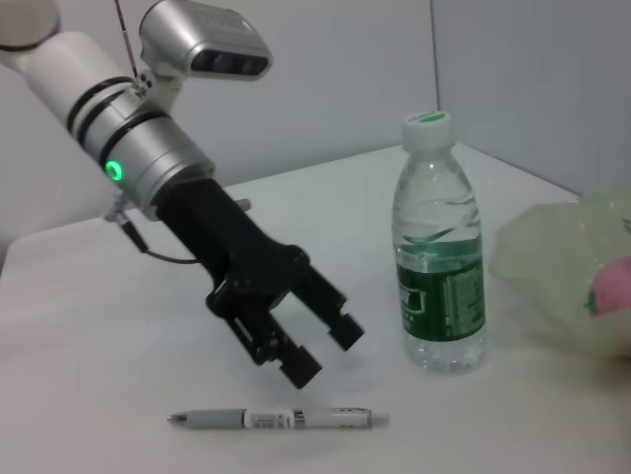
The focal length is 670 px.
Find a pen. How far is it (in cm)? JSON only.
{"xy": [279, 418], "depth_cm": 43.6}
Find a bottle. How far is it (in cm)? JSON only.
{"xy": [438, 254], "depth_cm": 42.8}
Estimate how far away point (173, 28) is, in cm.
41.2
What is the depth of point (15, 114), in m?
0.773
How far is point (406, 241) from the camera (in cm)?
43.5
